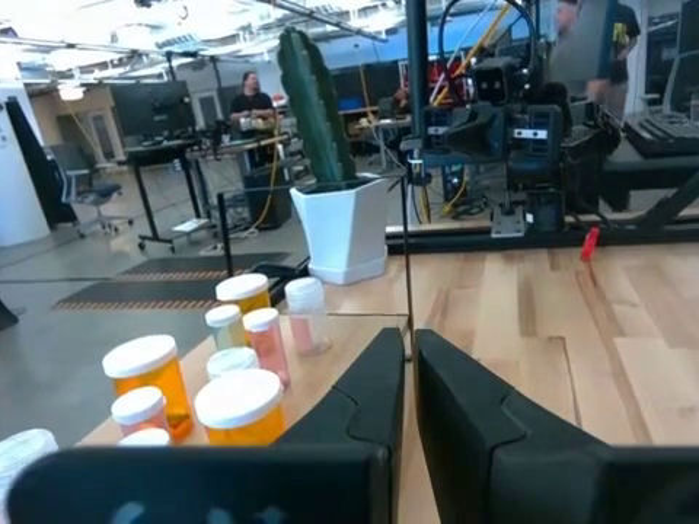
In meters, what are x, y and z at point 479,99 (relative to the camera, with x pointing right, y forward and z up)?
(0.143, 0.514, 0.178)

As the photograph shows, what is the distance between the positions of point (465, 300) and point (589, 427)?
0.183 meters

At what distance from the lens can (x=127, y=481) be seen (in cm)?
3.6

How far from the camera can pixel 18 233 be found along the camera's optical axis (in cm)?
389.2

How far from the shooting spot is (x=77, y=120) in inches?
160.29

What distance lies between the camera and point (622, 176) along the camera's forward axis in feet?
2.118

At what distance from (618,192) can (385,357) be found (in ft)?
2.266

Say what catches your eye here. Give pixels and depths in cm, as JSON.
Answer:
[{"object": "bottles", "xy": [242, 386], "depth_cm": 25.5}]

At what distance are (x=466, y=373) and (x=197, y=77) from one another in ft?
14.065

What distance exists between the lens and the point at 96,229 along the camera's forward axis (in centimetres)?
399.7

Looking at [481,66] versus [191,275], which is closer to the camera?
[481,66]

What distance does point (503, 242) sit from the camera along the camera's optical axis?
1.859 feet

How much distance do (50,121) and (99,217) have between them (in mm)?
923

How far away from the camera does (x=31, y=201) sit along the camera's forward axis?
391.8 centimetres

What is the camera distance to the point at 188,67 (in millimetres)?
3890

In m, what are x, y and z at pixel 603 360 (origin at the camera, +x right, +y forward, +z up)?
(0.189, 0.341, -0.073)

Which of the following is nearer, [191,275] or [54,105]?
[191,275]

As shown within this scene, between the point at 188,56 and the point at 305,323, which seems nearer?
the point at 305,323
